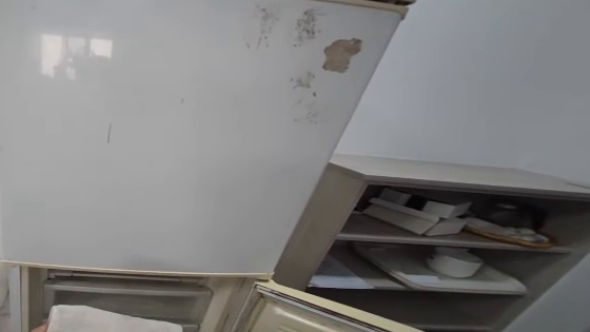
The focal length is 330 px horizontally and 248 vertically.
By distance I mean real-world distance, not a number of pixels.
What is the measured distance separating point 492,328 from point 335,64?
5.600 feet

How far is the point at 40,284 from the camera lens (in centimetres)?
53.5

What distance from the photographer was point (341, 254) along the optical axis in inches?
57.42

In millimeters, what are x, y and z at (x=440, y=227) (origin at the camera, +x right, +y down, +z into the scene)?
(381, 251, 1281)

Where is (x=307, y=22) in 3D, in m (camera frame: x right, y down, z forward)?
(0.006, -0.227, 0.476)

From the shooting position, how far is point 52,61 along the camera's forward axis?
1002 millimetres

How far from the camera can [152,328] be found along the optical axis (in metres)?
0.280

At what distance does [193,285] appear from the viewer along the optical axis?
0.750m

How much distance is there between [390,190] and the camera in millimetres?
1328

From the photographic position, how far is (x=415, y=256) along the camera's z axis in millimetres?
1485

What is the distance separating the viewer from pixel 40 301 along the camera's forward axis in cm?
54.9

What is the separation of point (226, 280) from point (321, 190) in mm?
457

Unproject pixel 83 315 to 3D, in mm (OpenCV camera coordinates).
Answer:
(-171, 180, 236)

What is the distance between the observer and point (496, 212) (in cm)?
171.2
